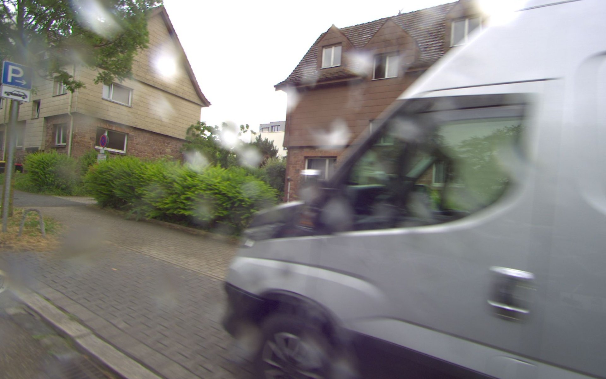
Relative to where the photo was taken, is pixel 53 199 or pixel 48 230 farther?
pixel 53 199

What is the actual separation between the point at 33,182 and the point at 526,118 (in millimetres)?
18494

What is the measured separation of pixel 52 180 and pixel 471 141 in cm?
1669

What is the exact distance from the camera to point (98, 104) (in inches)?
683

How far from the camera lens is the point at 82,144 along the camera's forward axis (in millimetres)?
16907

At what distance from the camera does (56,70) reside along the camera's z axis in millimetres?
7516

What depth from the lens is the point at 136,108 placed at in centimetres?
1916

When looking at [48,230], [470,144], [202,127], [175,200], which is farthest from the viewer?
[202,127]

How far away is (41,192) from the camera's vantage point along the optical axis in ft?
44.2

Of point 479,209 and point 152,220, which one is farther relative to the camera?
point 152,220

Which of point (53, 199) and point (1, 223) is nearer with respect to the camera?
point (1, 223)

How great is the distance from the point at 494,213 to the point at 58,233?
7629 mm

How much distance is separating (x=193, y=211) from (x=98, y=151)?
13.2 m

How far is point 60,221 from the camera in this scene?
7.76 metres

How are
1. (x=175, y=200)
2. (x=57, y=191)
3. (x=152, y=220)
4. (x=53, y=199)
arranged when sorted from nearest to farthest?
(x=175, y=200) < (x=152, y=220) < (x=53, y=199) < (x=57, y=191)

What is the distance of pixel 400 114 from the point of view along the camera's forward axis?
1.75 metres

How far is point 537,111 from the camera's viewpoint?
1359 millimetres

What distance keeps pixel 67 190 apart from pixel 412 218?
16.5m

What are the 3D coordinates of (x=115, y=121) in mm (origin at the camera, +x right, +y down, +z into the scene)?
(-10987, -4300, 18178)

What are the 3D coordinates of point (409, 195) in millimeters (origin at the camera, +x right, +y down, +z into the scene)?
(563, -14, 1675)

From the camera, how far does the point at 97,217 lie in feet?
29.3

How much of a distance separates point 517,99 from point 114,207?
39.7 feet

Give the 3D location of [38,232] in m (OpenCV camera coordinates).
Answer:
(-5.15, 0.65, 6.04)
